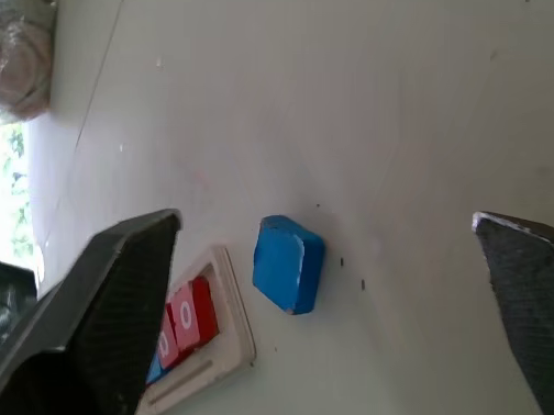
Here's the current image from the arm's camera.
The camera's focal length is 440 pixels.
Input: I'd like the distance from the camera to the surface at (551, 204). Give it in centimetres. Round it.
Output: 10
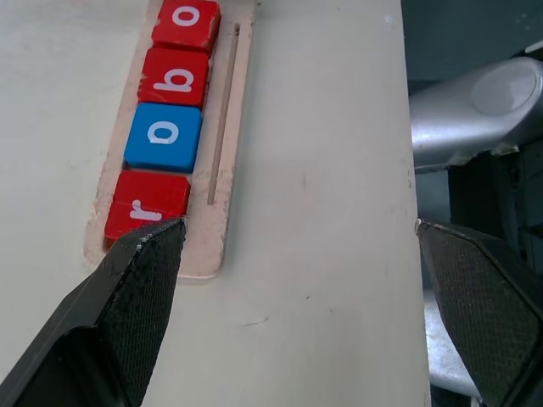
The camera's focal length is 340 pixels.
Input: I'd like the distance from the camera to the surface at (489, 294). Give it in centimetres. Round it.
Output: 7
